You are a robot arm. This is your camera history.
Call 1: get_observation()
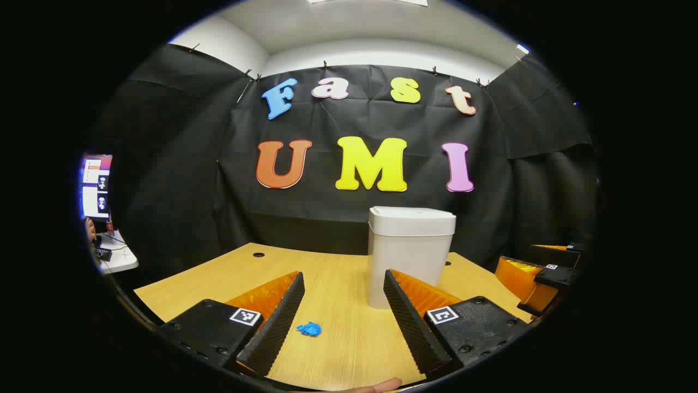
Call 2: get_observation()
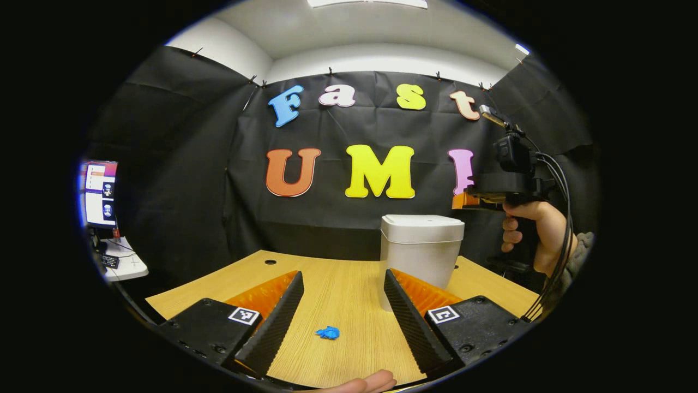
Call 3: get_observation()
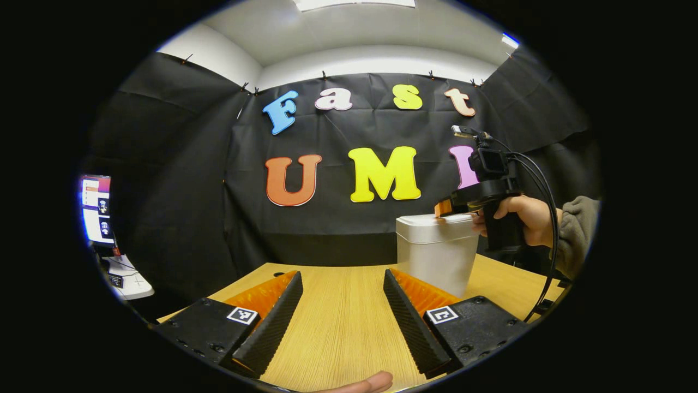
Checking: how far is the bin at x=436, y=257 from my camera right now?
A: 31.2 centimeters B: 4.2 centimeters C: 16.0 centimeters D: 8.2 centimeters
A
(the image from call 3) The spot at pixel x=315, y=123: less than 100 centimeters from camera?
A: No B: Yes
B
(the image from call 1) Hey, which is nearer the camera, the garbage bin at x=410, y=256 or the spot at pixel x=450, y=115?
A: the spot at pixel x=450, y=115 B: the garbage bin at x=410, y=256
B
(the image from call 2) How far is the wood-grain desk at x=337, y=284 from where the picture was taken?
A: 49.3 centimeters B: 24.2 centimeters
A
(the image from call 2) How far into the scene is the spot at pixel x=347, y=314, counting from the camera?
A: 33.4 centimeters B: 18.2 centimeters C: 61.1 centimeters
A
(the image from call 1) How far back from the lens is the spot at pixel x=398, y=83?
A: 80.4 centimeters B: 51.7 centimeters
A
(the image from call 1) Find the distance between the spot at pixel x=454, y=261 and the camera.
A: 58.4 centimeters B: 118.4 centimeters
A
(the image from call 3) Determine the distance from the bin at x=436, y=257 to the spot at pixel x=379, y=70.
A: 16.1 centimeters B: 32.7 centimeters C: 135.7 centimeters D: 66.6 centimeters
C
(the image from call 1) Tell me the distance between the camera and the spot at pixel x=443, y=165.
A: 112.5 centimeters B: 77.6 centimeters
B
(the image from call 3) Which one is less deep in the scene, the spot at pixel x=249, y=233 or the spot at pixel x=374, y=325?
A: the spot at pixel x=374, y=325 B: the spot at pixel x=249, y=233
A
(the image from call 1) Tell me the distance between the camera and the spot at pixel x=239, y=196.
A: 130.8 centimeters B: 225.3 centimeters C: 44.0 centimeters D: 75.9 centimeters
D
